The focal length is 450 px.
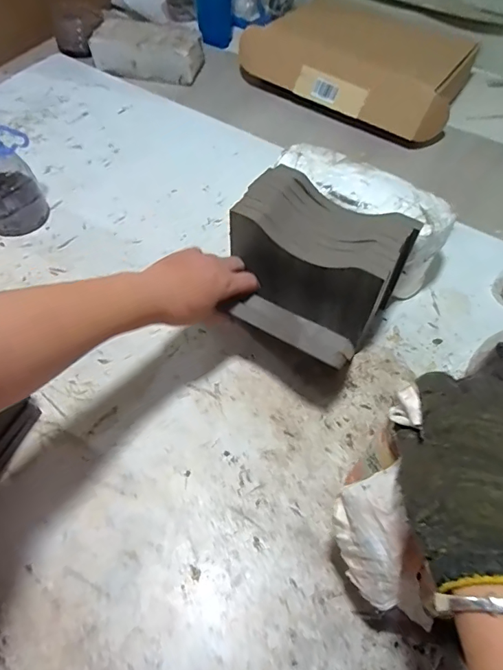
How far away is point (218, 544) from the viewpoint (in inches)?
17.57

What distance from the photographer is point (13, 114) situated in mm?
888

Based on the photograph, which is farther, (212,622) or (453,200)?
(453,200)

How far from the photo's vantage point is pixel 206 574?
1.412 ft

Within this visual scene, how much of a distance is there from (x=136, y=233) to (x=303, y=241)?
1.053 feet

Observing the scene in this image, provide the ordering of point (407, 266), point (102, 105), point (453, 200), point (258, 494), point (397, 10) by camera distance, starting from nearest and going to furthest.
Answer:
point (258, 494), point (407, 266), point (453, 200), point (102, 105), point (397, 10)

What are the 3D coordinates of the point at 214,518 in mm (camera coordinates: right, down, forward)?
(-39, 195, 461)

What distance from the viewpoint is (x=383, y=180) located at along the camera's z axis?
61.2 centimetres

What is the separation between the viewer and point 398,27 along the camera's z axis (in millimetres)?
1030

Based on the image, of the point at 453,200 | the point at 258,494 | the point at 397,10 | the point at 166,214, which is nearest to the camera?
the point at 258,494

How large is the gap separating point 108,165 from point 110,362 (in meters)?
0.426

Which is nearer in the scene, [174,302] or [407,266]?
[174,302]

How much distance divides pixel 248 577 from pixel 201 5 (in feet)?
3.831

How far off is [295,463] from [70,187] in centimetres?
60.0

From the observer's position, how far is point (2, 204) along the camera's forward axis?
68.1 centimetres

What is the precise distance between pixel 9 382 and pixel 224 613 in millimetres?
296

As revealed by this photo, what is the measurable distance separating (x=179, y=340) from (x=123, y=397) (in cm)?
10.5

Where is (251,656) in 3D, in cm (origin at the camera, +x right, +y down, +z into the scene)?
(0.0, 29.6, 39.1)

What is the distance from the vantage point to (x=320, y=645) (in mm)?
395

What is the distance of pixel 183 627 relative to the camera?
15.85 inches

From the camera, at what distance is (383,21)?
3.393ft

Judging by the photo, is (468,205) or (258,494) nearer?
(258,494)

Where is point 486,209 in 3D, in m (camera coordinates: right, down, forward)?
(0.429, -0.228, 0.819)
